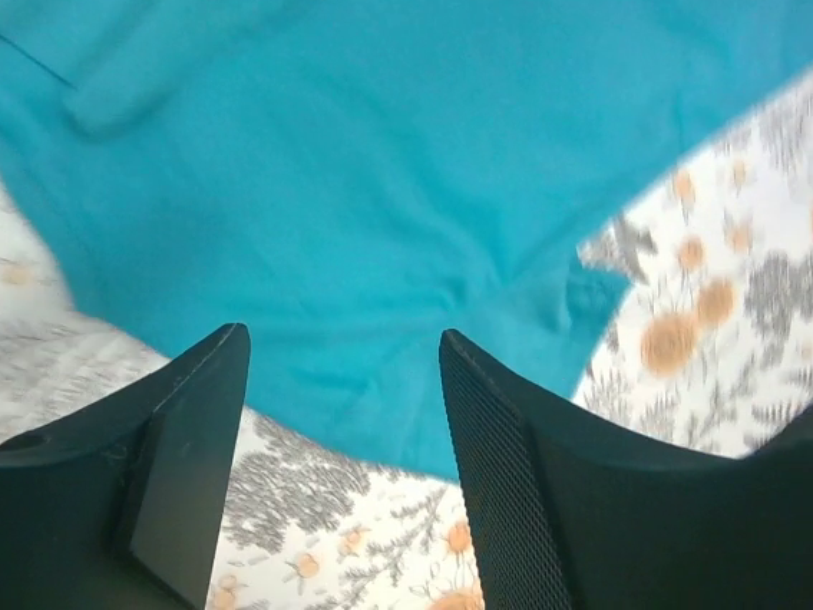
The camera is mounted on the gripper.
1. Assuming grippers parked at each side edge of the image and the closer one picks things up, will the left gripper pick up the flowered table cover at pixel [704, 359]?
No
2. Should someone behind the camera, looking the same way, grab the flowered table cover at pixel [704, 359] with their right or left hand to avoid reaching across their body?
Right
